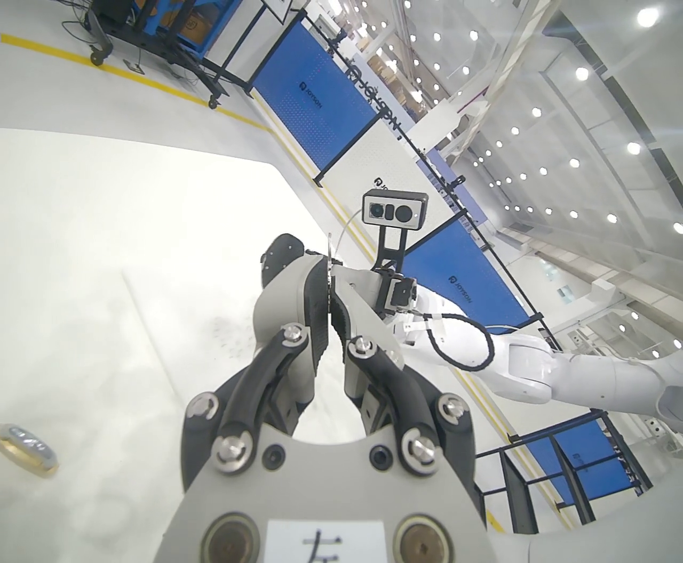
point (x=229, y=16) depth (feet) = 6.9
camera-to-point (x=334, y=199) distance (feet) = 10.7
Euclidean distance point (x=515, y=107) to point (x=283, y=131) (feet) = 14.8
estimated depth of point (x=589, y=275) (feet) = 15.1
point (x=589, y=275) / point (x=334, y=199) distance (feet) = 16.9
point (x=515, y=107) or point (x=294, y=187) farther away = point (x=515, y=107)
